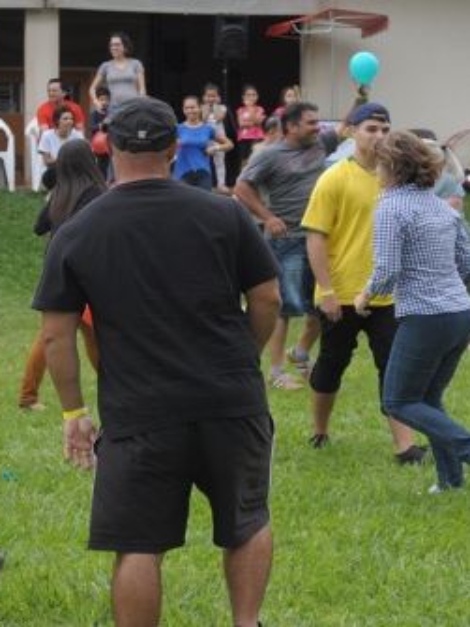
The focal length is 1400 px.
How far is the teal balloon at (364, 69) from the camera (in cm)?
1430.5
